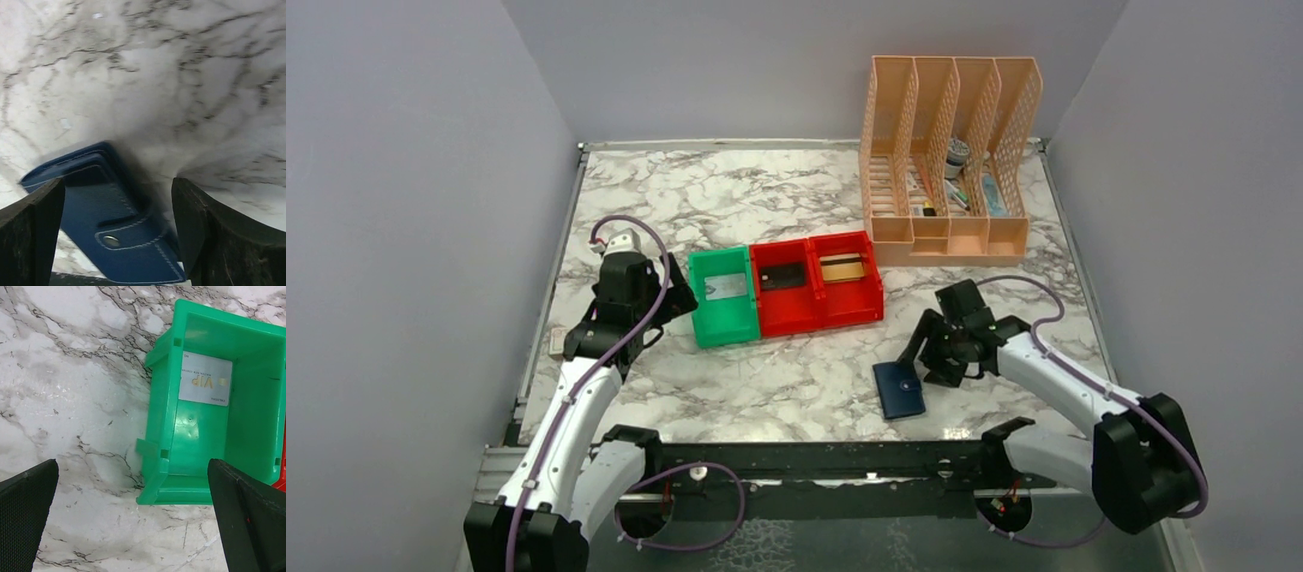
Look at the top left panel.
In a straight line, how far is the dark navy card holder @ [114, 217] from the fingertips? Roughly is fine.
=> 1 in
